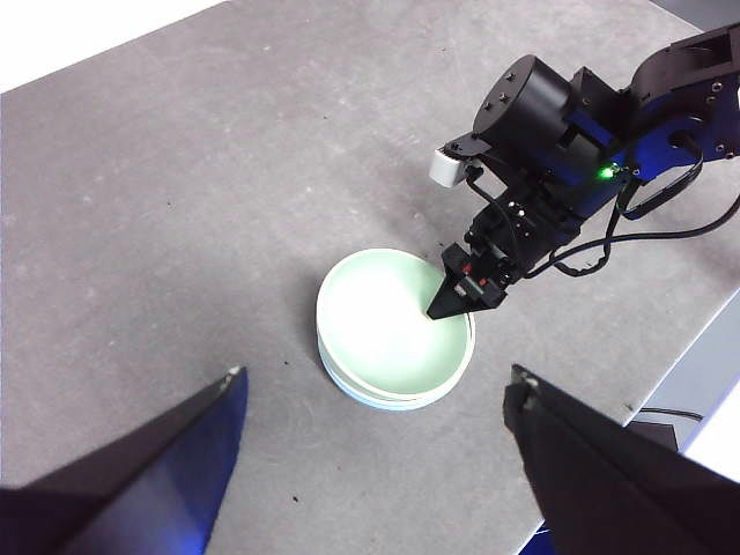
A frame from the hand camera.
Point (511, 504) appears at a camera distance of 45.5 cm.
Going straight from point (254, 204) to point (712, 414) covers 53.1 cm.
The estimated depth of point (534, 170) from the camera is 37.1 cm.
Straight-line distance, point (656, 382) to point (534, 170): 28.9 cm.
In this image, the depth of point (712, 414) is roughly 51.9 cm.
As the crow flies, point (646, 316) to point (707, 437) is 13.0 cm.
